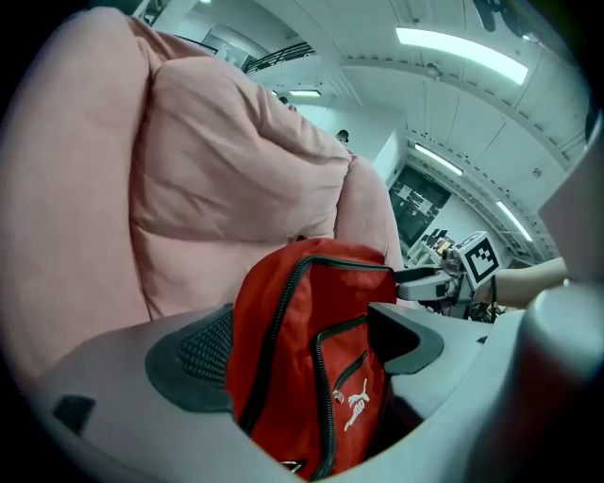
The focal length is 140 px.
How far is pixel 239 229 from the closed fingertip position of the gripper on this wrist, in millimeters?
120

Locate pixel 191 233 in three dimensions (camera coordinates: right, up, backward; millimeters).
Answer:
(-113, 5, -124)

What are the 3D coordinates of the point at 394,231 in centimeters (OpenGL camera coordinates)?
(24.2, 1.8, -34.0)

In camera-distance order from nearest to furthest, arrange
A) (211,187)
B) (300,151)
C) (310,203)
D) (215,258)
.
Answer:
(211,187) < (215,258) < (300,151) < (310,203)

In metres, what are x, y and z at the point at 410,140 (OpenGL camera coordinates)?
(2.652, 2.435, -2.600)

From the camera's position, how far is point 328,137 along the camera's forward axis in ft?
0.731

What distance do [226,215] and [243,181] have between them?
0.041 meters

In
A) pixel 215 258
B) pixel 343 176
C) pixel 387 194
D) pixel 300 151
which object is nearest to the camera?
pixel 215 258

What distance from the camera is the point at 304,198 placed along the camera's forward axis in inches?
8.24

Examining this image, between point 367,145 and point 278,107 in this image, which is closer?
point 278,107

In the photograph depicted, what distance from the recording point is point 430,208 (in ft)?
12.242

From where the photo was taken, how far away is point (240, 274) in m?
0.179

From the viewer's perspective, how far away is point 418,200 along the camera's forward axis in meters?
3.961

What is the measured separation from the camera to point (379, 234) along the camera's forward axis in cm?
32.6

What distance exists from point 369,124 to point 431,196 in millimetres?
3218

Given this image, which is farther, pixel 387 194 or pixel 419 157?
pixel 419 157

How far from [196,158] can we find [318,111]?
464.9 cm

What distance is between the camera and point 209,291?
14.1 centimetres

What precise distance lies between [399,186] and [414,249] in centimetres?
223.0

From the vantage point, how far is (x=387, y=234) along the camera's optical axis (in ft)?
1.081

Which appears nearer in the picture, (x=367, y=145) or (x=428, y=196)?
(x=367, y=145)

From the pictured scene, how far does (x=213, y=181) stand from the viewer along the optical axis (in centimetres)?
11.8

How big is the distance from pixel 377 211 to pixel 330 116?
13.528 ft

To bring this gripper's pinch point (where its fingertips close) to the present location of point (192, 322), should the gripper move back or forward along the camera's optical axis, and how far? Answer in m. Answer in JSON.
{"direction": "back", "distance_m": 0.062}

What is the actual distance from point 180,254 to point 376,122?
386.0cm

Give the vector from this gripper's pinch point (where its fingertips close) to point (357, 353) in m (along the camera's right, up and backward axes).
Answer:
(0.083, -0.138, -0.081)

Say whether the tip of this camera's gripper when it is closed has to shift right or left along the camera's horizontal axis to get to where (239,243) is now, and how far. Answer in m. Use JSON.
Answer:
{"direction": "left", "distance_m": 0.091}
